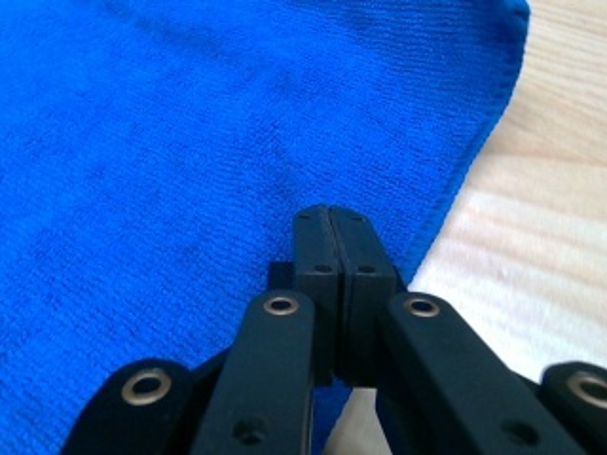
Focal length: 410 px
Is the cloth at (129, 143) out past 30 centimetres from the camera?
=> No
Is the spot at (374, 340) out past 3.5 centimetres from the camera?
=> Yes
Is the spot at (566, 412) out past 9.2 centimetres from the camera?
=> No
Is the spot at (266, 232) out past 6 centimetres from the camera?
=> Yes
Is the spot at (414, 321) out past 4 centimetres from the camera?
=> Yes
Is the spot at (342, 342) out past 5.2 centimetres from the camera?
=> Yes
